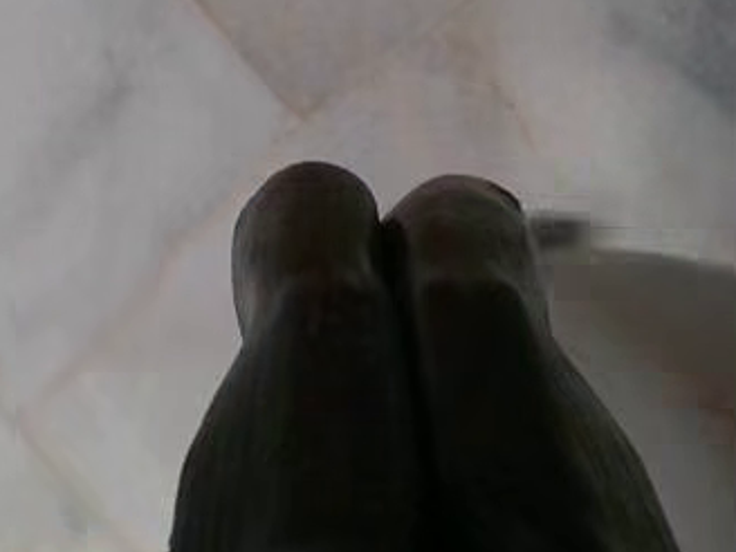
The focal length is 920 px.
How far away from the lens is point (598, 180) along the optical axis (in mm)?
648

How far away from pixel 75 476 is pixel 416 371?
0.633m

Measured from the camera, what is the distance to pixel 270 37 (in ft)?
2.053

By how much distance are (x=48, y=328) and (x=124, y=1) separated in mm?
237

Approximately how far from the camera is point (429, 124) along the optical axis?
0.637 metres

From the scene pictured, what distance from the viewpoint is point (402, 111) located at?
63.5 cm

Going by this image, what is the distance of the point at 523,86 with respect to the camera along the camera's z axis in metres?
0.639

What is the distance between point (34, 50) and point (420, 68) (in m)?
0.271

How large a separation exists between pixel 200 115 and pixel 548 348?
1.918ft

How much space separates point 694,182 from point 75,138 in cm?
43.5

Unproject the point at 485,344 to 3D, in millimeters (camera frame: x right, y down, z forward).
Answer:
(8, 5, 67)

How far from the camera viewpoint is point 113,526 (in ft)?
2.141

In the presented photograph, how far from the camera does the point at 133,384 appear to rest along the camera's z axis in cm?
64.4

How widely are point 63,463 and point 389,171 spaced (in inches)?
12.10

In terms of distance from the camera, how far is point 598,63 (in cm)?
64.0

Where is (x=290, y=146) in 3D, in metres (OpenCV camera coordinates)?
(-0.055, -0.090, 0.633)

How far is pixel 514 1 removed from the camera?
633 mm

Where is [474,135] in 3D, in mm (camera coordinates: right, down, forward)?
(73, -98, 640)
